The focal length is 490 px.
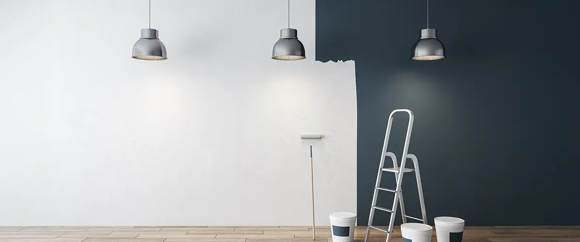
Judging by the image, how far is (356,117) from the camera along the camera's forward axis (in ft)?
16.3

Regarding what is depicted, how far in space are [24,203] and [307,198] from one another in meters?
2.89

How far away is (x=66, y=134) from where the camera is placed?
495 centimetres

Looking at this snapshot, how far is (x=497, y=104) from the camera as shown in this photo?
4.96 meters

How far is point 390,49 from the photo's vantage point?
16.3ft

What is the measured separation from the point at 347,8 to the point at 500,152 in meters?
2.14

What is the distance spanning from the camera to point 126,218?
497 cm

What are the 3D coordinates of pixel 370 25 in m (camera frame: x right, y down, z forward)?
(0.83, -0.98, 4.98)

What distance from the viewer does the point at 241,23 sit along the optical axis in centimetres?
497

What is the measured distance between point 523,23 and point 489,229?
2.11m

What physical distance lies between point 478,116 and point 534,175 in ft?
2.77

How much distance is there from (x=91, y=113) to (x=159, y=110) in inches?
27.2

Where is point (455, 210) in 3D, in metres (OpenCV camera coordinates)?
(1.69, 0.92, 4.98)

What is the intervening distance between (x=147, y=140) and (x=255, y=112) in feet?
3.72

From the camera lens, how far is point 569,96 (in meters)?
4.98

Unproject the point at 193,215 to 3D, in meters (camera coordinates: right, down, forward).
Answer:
(-0.99, 0.97, 4.99)

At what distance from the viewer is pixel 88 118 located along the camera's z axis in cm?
495

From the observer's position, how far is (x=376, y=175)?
498 centimetres
